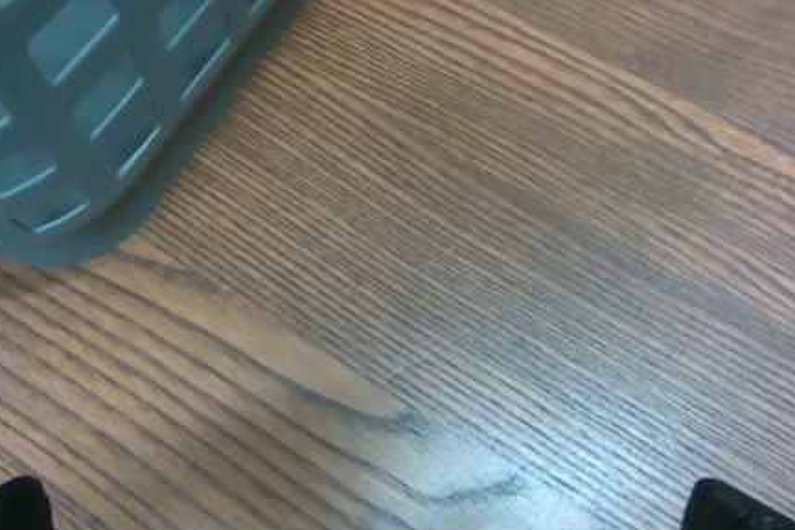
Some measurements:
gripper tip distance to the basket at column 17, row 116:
10 centimeters
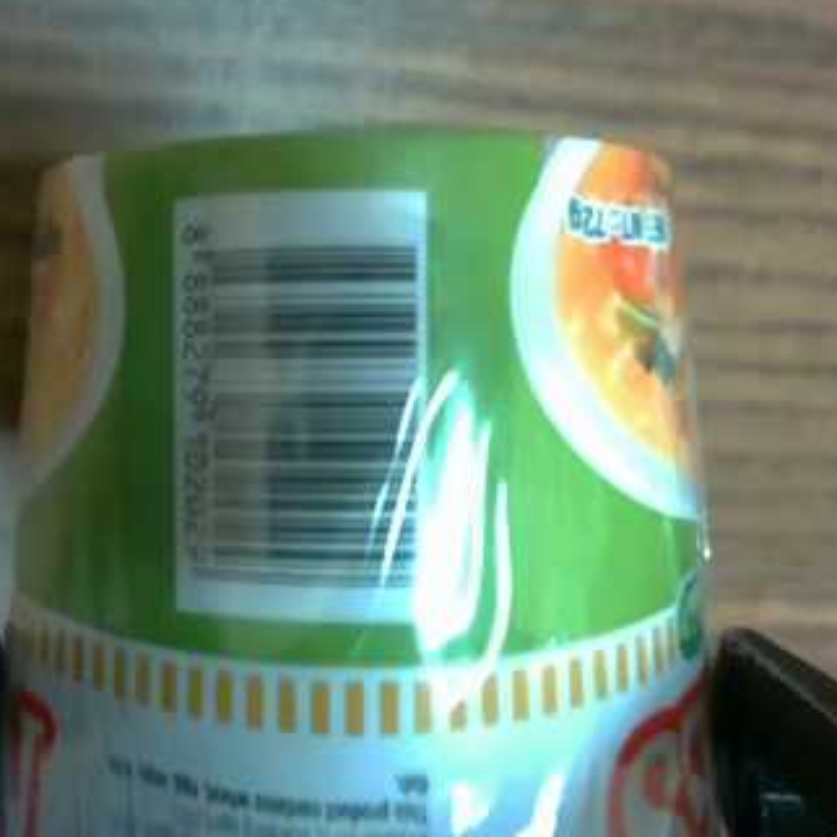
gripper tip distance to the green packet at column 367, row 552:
4 centimeters
